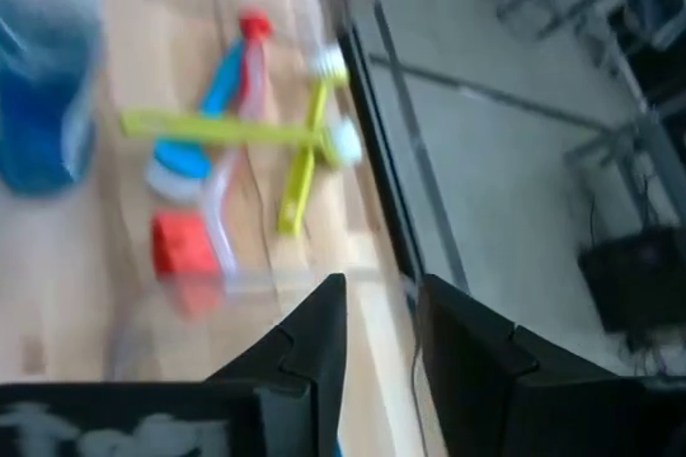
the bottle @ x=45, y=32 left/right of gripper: left
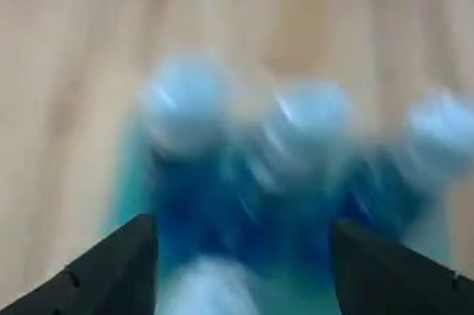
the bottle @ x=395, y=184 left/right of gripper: right
